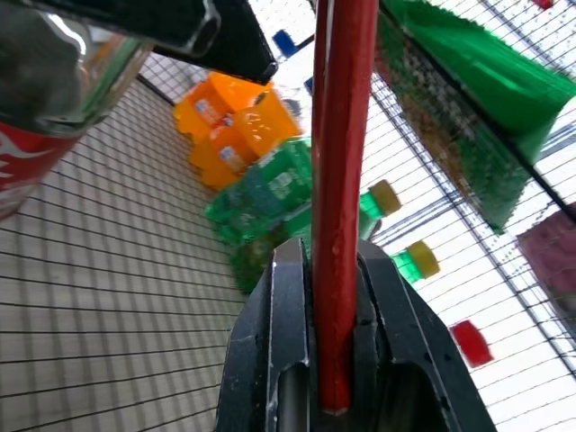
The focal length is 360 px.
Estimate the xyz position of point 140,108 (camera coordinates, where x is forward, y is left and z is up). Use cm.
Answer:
(39.8, 16.3, 12.0)

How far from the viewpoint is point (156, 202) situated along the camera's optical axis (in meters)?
0.324

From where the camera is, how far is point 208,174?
0.431 metres

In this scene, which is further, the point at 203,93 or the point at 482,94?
the point at 203,93

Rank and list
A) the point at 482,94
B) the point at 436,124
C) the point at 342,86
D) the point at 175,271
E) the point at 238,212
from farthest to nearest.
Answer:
the point at 238,212 → the point at 175,271 → the point at 436,124 → the point at 482,94 → the point at 342,86

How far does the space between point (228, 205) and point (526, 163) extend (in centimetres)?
29.2

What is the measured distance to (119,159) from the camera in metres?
0.312

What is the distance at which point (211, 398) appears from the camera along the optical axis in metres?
0.248

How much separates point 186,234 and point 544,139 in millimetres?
283

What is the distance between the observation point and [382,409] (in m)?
0.060

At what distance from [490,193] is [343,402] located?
0.668 ft

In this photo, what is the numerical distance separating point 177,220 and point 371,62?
0.306m

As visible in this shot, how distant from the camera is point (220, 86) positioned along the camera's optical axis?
0.441 metres

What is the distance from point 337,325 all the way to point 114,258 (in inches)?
8.75

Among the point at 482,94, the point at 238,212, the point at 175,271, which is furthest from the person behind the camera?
the point at 238,212

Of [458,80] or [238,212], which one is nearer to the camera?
[458,80]

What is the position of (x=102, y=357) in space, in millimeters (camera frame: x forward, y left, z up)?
(195, 102, -79)

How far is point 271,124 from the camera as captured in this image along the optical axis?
0.407 meters

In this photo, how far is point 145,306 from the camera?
9.59 inches

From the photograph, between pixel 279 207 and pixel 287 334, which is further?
pixel 279 207

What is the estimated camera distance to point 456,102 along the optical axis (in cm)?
16.7

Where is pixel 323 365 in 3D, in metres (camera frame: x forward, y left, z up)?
(0.062, -0.007, -0.027)

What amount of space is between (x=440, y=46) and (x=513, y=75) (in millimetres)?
35
